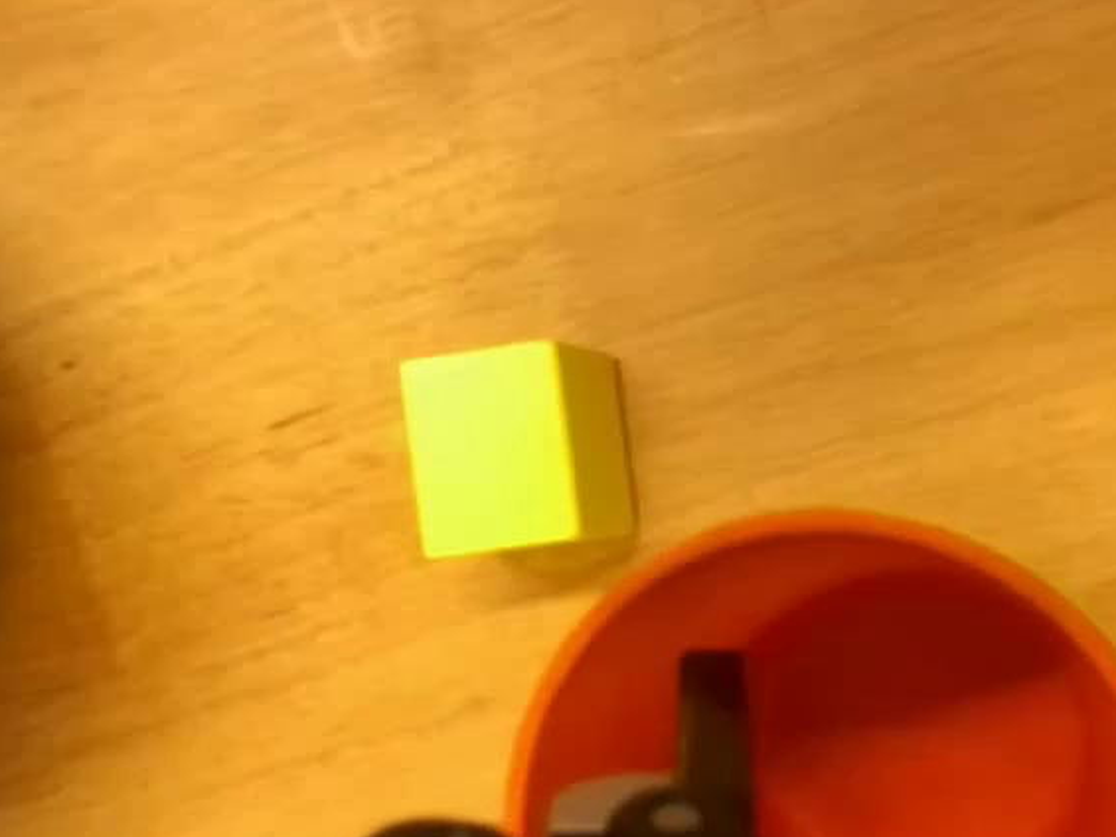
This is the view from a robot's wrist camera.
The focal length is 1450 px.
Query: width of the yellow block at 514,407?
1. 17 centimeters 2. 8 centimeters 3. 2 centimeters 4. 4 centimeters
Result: 4
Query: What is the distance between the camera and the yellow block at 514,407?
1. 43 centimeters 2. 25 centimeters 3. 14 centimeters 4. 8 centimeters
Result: 2
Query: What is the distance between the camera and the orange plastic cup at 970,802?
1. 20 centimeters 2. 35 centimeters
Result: 1
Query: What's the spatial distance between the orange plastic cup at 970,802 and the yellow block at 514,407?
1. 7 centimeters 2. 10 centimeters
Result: 2
